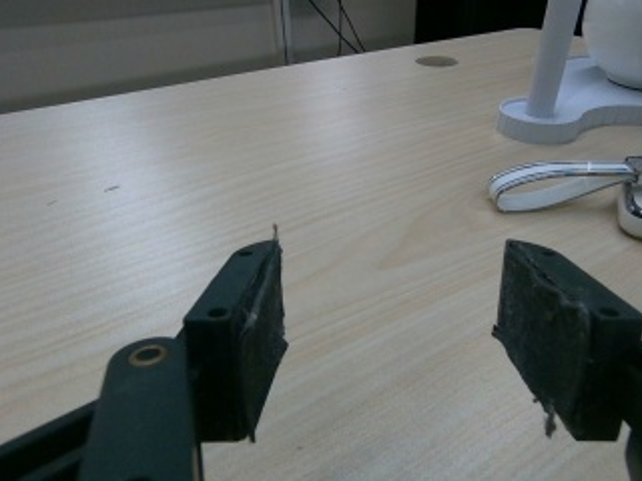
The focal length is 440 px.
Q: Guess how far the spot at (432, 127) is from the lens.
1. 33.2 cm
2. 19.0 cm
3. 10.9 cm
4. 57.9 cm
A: 1
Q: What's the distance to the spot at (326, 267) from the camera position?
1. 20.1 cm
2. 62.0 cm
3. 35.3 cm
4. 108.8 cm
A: 1
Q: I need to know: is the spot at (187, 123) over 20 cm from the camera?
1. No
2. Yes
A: 2
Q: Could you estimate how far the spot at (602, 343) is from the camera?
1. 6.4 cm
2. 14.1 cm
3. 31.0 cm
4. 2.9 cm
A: 1
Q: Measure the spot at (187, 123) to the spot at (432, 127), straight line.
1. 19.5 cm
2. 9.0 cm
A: 1
